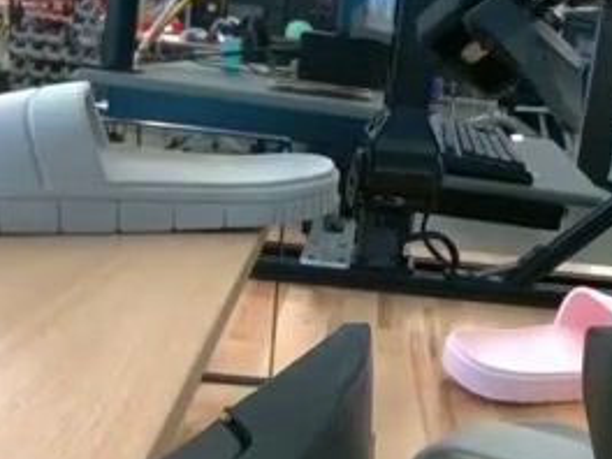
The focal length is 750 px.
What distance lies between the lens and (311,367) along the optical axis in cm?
9.0

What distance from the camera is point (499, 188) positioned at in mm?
754

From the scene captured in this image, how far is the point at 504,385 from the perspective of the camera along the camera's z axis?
0.43m

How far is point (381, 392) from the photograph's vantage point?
0.43 meters

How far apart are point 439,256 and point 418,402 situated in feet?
0.74

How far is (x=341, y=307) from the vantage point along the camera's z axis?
526 millimetres

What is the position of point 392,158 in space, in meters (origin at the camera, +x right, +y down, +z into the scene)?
(0.069, -0.055, 0.585)

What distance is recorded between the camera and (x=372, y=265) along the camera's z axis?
23.52 inches

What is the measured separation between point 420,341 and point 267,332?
0.10 m

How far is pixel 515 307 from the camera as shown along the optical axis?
556mm

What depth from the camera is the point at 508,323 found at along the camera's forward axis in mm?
529

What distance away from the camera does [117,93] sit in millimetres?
873

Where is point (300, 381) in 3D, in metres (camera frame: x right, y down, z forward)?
(0.000, 0.017, 0.085)

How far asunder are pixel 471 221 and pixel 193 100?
0.33 m

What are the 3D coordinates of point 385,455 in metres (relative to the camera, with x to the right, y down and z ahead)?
(0.041, 0.114, 0.378)
